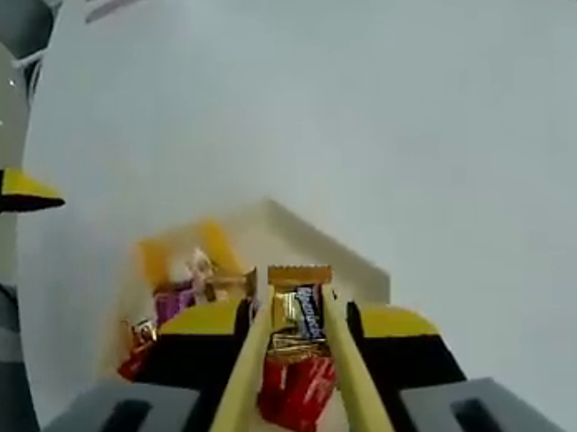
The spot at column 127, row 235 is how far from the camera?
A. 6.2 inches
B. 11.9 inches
B
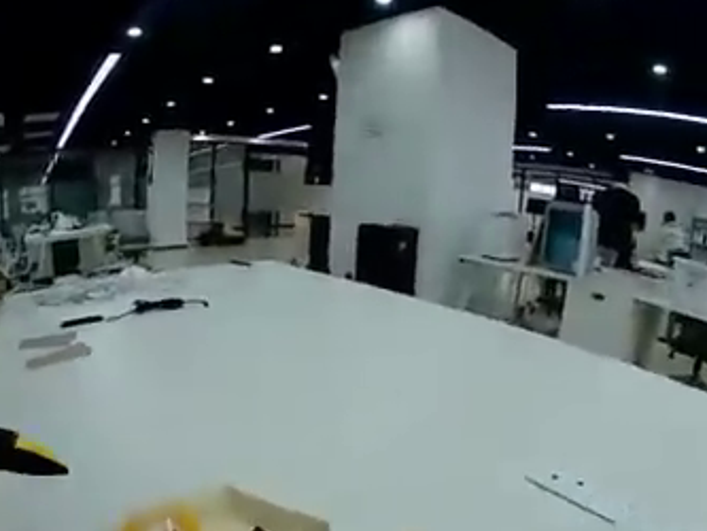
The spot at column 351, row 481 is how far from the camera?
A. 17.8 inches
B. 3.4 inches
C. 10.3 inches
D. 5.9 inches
A
